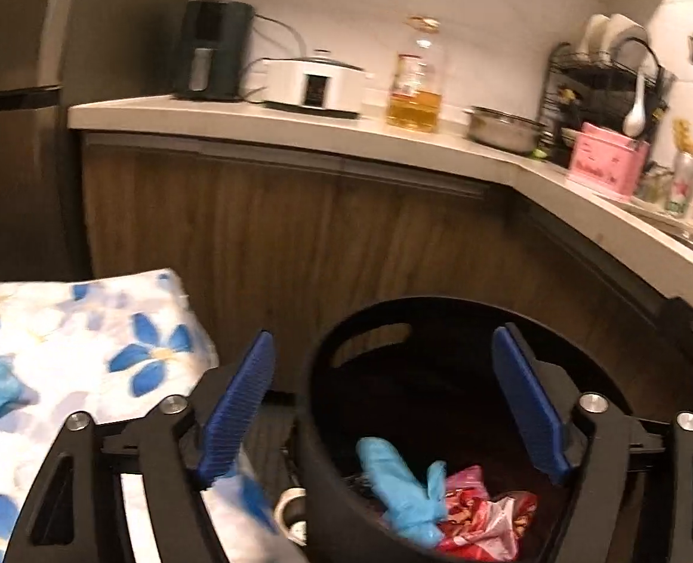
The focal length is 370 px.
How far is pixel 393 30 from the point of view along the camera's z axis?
0.982m

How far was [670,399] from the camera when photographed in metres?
0.258

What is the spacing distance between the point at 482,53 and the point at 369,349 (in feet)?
3.892

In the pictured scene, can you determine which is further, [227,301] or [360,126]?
[227,301]

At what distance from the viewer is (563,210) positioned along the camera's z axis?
0.474m

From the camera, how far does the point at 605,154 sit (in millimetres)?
567

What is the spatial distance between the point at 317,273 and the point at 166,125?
444 mm

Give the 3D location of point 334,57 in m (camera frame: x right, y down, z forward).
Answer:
(-0.055, -0.721, 1.024)

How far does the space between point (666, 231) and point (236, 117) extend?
3.054ft

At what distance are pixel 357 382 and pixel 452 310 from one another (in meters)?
0.099

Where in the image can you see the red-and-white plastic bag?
[484, 517]

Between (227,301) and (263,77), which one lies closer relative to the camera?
(227,301)

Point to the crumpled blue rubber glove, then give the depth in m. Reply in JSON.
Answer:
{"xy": [404, 493], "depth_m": 0.240}

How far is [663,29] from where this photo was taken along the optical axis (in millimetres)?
606

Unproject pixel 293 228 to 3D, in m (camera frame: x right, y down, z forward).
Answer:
(-0.109, -0.106, 0.732)

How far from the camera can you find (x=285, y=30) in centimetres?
97.3

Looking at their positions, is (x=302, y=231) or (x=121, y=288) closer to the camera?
(x=121, y=288)

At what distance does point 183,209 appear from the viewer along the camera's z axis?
2.326ft

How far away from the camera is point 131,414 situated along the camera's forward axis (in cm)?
22.7
